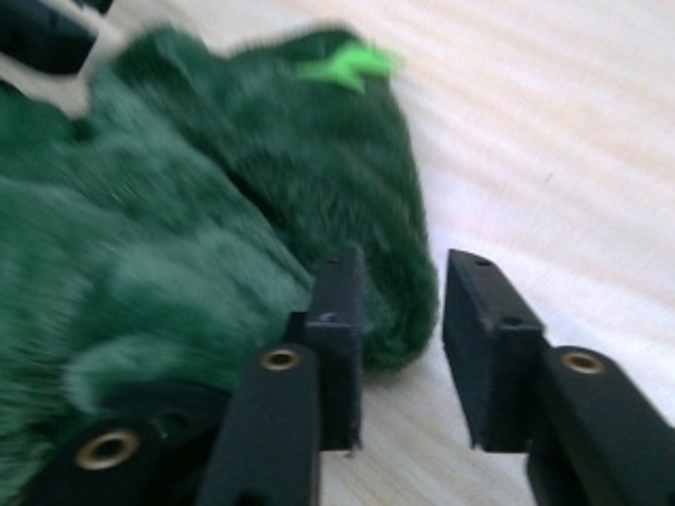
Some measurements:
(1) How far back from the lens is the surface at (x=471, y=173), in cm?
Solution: 16 cm
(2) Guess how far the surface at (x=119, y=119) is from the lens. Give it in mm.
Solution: 132 mm
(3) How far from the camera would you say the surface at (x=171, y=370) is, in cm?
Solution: 10 cm
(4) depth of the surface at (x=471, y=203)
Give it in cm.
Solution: 16 cm
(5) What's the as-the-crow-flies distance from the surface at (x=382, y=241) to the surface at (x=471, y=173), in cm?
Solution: 7 cm
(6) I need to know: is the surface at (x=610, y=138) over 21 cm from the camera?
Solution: no
